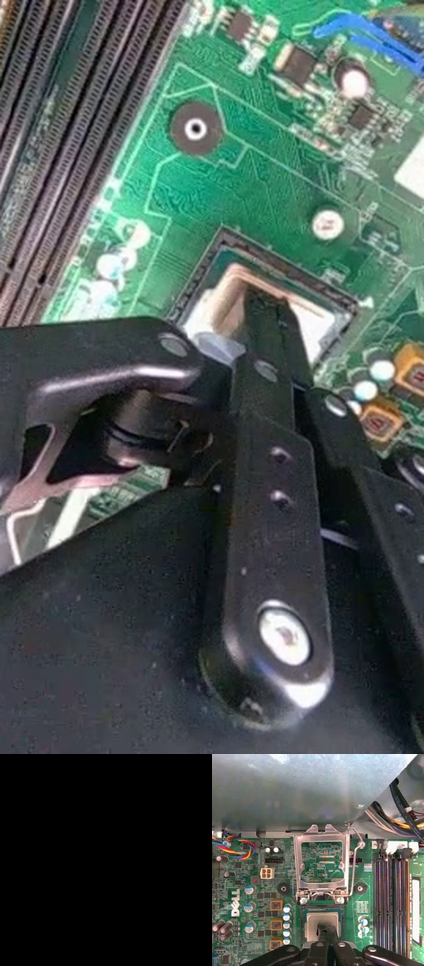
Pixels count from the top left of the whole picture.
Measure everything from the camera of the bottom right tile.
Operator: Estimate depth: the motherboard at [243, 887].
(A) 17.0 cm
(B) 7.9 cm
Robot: A
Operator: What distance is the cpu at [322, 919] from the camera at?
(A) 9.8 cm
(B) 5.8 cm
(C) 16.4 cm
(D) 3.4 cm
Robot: C
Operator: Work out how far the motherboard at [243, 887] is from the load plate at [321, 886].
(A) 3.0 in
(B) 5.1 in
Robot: A
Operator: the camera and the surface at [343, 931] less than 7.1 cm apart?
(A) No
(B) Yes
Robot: A
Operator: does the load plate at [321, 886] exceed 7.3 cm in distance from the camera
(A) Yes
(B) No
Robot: A
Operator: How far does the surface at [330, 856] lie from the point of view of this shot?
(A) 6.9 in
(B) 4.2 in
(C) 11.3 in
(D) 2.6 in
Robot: A
